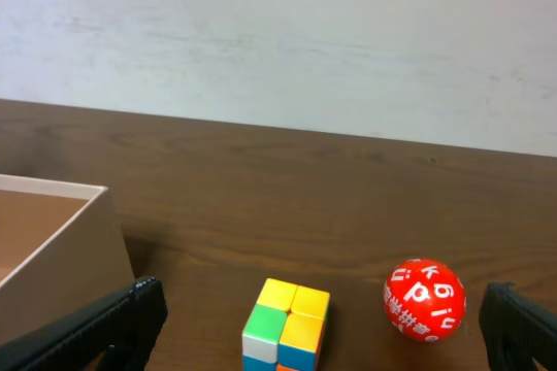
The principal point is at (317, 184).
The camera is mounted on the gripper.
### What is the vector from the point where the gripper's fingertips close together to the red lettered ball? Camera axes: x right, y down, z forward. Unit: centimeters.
(7.8, 4.9, 14.6)

